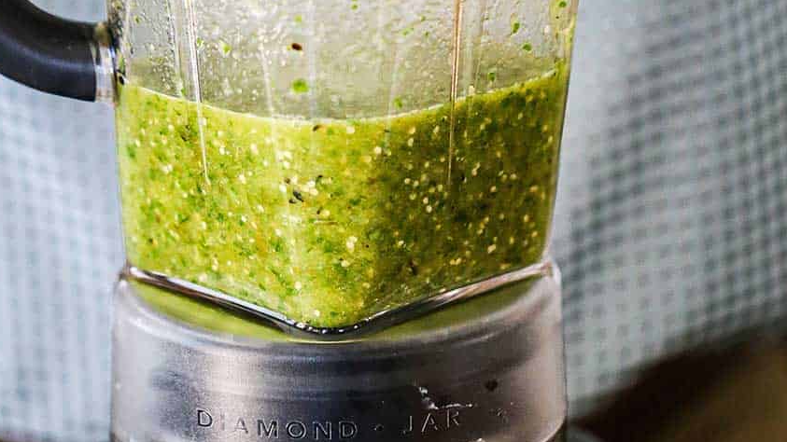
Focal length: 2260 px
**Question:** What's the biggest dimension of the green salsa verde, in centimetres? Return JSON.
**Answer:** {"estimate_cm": 12.2}

